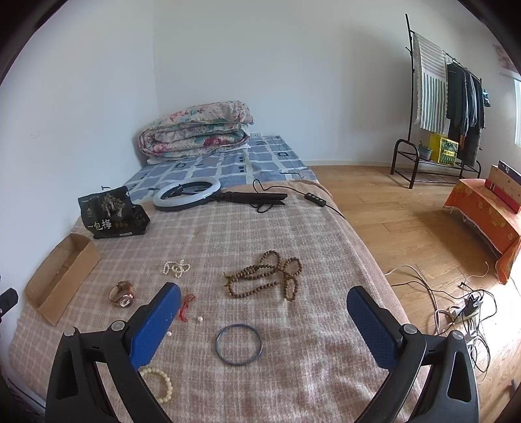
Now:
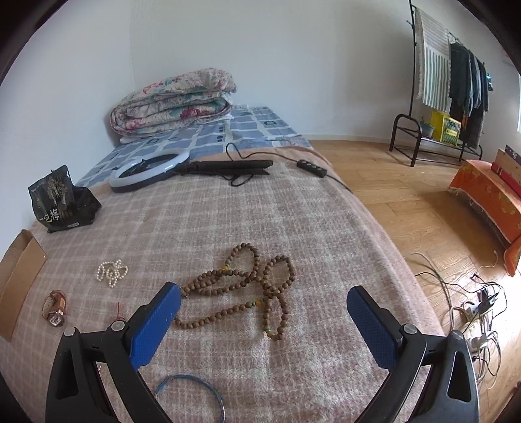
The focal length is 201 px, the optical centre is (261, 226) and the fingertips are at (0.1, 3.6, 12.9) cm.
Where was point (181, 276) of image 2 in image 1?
[231, 269]
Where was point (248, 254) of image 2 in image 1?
[273, 257]
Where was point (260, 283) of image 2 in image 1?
[282, 271]
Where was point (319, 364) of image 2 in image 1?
[316, 315]
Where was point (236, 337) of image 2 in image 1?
[269, 301]
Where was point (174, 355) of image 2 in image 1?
[230, 313]
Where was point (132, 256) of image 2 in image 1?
[191, 257]
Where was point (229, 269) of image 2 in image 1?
[263, 264]
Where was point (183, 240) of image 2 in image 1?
[230, 248]
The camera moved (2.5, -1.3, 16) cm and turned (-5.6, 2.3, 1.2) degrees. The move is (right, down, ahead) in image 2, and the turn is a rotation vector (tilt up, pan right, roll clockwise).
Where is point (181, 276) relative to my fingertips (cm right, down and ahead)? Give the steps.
Match in image 1: (231, 269)
Lens distortion: too large to triangulate
Depth by eye ~ 22.6 cm
Right of the camera ~ -9.8 cm
Down from the camera ~ 6.1 cm
Offset = (right, down, depth) - fingertips = (-9.8, 6.1, 22.6) - (0.1, 3.6, 12.9) = (-9.9, 2.5, 9.7) cm
If I closed now, would that point be between the fingertips? no
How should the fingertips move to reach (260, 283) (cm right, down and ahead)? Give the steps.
Match in image 1: (282, 271)
Lens distortion: small
Without the rotation = (282, 271) rotated by (5.6, -2.3, -1.2) degrees = (274, 250)
Disparity in y = 250 - 283 = -33 px
Pixels from centre = 250 - 226 = 24 px
Depth = (focal length * move down - pixels from centre * move ahead) / disparity = (201 * (-1.3) - 24 * 16) / (-33) = (-261.3 - 384) / (-33) = -645.3 / (-33) = 19.6 cm
Right of the camera ~ -0.2 cm
Down from the camera ~ 5.7 cm
Offset = (right, down, depth) - fingertips = (-0.2, 5.7, 19.6) - (0.1, 3.6, 12.9) = (-0.3, 2.1, 6.7) cm
If I closed now, would that point be between the fingertips? no
